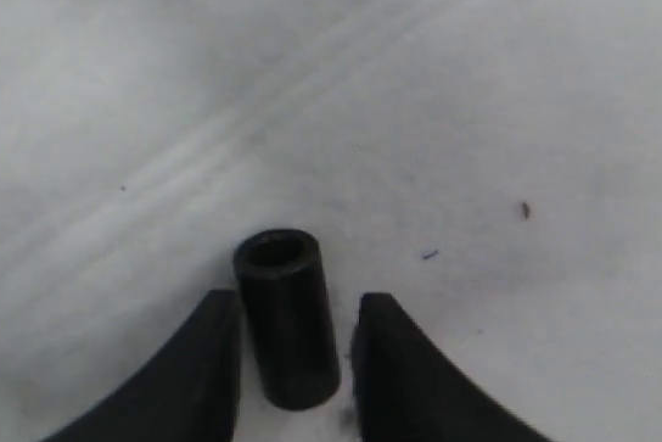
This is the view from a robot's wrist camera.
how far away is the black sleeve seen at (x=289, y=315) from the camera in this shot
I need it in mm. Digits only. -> 119
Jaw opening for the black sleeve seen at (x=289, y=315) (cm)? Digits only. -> 1.7
